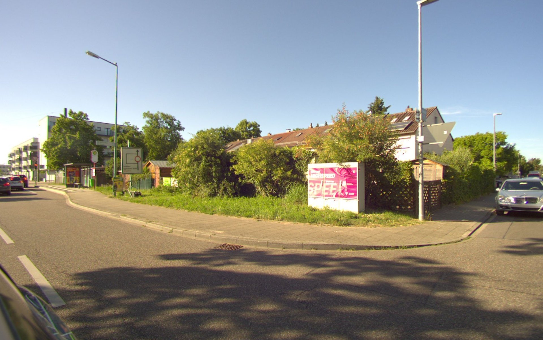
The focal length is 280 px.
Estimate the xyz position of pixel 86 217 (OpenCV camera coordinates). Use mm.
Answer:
(-6745, 1738, 10532)

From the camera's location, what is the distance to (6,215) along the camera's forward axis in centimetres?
1137

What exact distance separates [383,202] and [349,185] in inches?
67.9

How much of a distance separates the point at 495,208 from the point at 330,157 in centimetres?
800

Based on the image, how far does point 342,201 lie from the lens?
31.5 ft

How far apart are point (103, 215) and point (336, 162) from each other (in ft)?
30.8

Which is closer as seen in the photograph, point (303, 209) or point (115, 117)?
point (303, 209)

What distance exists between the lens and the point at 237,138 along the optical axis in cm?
6555

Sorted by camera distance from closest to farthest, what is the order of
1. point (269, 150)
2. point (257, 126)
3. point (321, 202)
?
point (321, 202)
point (269, 150)
point (257, 126)

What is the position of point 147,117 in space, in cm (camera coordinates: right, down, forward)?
(-2362, -988, 5571)

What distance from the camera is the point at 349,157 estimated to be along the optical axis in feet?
31.7

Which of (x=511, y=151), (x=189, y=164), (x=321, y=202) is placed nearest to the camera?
(x=321, y=202)

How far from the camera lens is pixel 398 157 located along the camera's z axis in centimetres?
975

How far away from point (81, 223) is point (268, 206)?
6184 mm

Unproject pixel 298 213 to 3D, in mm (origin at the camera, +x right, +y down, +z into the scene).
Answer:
(984, 1359, 8970)

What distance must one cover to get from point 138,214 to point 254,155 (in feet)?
17.7

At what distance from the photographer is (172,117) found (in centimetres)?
5460

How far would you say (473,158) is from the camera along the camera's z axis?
14968mm

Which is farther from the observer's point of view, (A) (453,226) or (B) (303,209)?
(B) (303,209)

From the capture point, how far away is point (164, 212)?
10.7 metres

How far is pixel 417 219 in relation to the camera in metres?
9.09

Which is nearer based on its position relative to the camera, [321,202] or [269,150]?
[321,202]

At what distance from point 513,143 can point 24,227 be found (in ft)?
187
